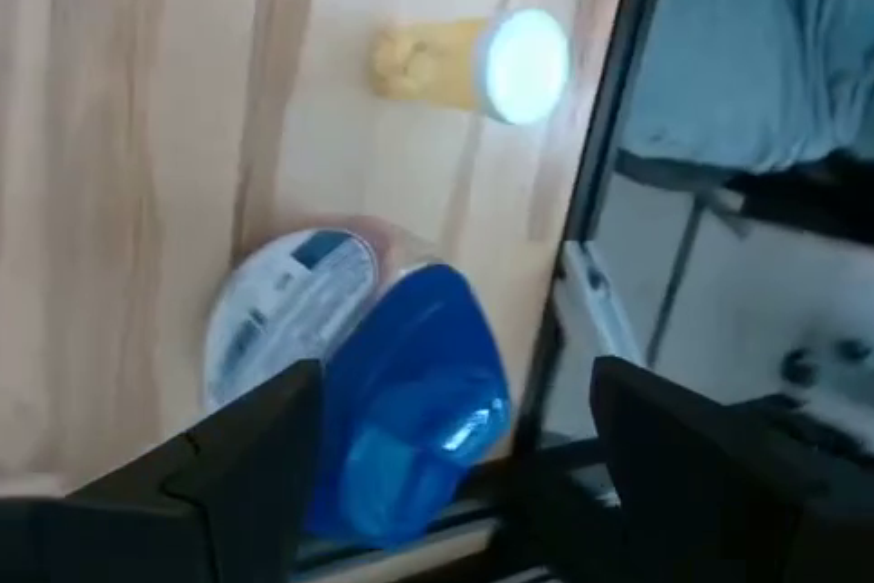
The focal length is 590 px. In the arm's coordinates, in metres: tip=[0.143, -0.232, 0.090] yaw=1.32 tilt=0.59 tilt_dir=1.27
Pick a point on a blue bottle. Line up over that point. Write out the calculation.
Blue bottle: at (417, 420)
Spot straight below the gripper: (433, 368)
Offset right in the image ≈ -0.006 m
Offset up in the image ≈ -0.008 m
Image right, in the arm's axes = (cos(yaw), sin(yaw)) = (cos(1.32), sin(1.32)) = (0.248, 0.969)
Image up, in the arm's axes = (-sin(yaw), cos(yaw)) = (-0.969, 0.248)
Move = offset right × image right + offset up × image up = -0.006 × (0.248, 0.969) + (-0.008) × (-0.969, 0.248) = (0.006, -0.008) m
Goal = tip + move = (0.143, -0.232) + (0.006, -0.008) = (0.149, -0.240) m
Distance to move = √(0.006² + (-0.008)²) = 0.010 m
Already lined up (within 0.02 m)? 0.010 < 0.02, so yes
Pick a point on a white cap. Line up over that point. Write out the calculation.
White cap: at (520, 53)
Spot straight below the gripper: (433, 368)
Offset right in the image ≈ 0.042 m
Offset up in the image ≈ 0.057 m
Image right, in the arm's axes = (cos(yaw), sin(yaw)) = (cos(1.32), sin(1.32)) = (0.248, 0.969)
Image up, in the arm's axes = (-sin(yaw), cos(yaw)) = (-0.969, 0.248)
Move = offset right × image right + offset up × image up = 0.042 × (0.248, 0.969) + 0.057 × (-0.969, 0.248) = (-0.045, 0.055) m
Goal = tip + move = (0.143, -0.232) + (-0.045, 0.055) = (0.098, -0.177) m
Distance to move = √((-0.045)² + 0.055²) = 0.071 m
Already lined up (within 0.02 m)? 0.071 ≥ 0.02, so no
